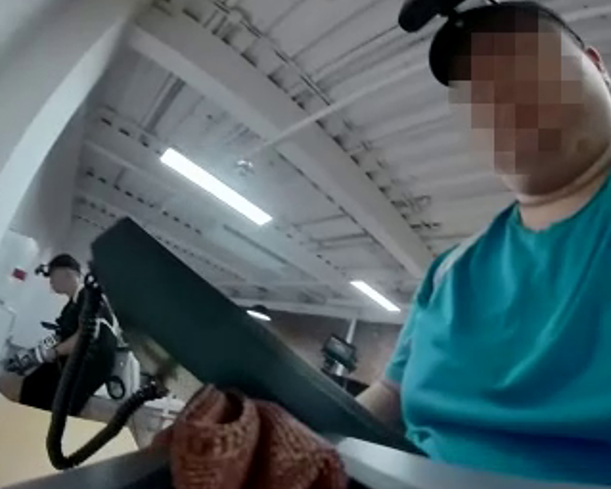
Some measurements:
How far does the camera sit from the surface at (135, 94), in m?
Around 2.257 metres

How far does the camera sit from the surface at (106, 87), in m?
Around 2.177 metres

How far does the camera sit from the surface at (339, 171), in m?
Around 2.437 metres

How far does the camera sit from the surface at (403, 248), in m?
Around 3.108 metres

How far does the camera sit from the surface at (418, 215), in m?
Around 3.063 metres

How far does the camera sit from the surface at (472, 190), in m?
Around 2.504 metres

